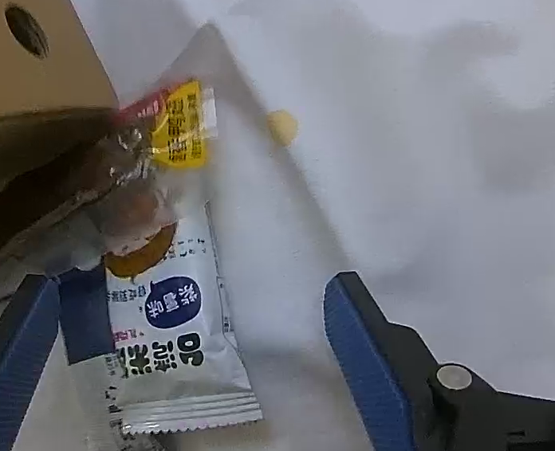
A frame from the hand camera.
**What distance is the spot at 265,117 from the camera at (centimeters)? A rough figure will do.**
The spot at 265,117 sits about 14 cm away.

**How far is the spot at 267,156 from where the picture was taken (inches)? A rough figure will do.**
The camera is 5 in from the spot at 267,156.

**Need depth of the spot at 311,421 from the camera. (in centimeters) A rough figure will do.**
Roughly 14 cm from the viewpoint.

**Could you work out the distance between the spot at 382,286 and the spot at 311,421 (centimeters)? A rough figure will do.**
It comes to 4 cm.

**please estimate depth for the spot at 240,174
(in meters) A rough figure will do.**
Its depth is about 0.14 m.

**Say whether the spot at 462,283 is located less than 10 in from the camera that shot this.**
yes

